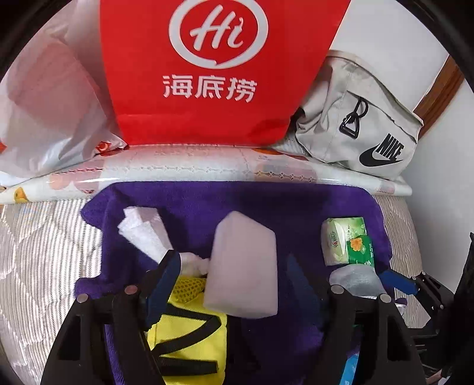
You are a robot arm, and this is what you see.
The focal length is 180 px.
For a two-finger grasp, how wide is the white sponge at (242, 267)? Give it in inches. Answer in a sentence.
The physical width of the white sponge at (242, 267) comes out to 2.6in.

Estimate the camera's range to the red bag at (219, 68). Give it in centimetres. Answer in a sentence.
From where the picture was taken, the red bag at (219, 68) is about 13.8cm away.

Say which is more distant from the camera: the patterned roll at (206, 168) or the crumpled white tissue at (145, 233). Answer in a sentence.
Given the patterned roll at (206, 168) and the crumpled white tissue at (145, 233), the farther one from the lens is the patterned roll.

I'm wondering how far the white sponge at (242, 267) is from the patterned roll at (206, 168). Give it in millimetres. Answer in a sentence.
The estimated distance from the white sponge at (242, 267) to the patterned roll at (206, 168) is 100mm.

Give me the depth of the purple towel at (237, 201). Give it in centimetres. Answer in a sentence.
The purple towel at (237, 201) lies at roughly 18.4cm from the camera.

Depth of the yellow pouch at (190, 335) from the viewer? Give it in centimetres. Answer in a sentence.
From the viewpoint of this photo, the yellow pouch at (190, 335) is 11.4cm away.

